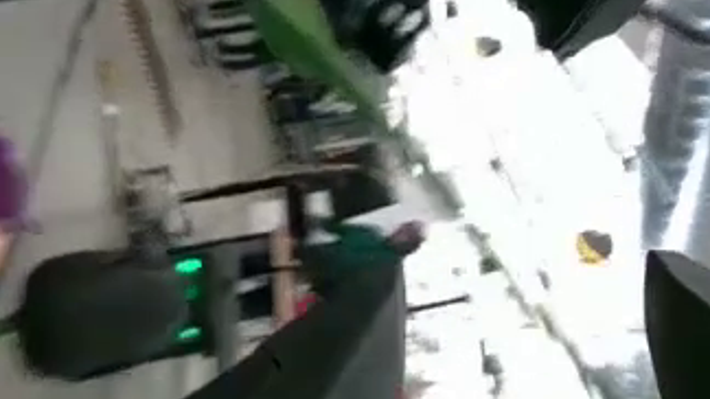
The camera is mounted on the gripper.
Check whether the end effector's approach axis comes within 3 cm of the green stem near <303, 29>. No
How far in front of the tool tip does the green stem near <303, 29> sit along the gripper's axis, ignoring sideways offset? 119 mm
